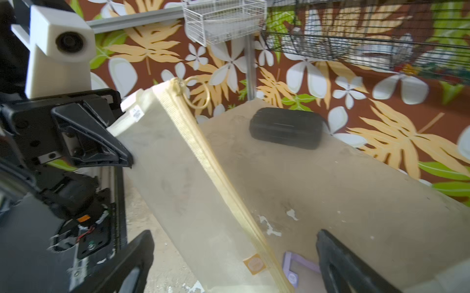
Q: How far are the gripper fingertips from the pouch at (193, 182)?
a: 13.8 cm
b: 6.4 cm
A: b
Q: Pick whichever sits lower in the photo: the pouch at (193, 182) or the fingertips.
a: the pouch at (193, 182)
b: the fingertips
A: b
